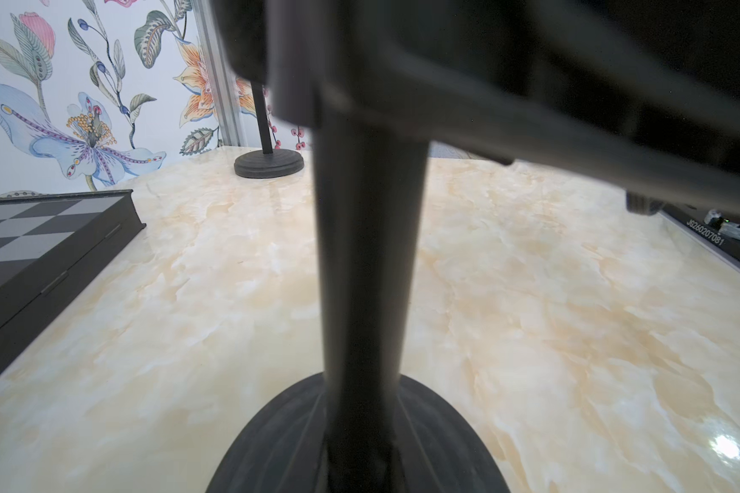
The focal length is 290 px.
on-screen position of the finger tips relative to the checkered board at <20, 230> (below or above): Below.
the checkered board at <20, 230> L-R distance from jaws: 26.3 centimeters to the left.
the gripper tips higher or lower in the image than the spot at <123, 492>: Higher.
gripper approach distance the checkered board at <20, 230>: 14.1 centimeters.
